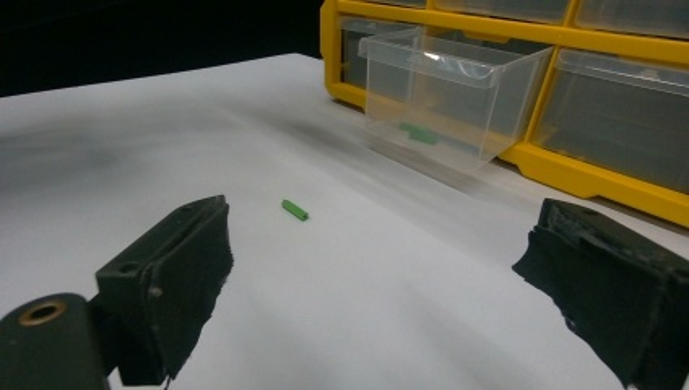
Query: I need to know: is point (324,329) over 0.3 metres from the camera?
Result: No
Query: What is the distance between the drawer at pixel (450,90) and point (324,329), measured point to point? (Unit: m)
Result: Roughly 0.182 metres in a straight line.
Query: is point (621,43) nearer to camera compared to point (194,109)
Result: Yes
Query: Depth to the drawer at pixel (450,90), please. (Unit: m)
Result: Maybe 0.251 metres.
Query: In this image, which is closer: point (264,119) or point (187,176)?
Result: Pretty sure it's point (187,176).
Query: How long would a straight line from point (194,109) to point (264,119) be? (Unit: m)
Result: I get 0.094 metres.
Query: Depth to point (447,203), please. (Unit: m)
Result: Maybe 0.275 metres.
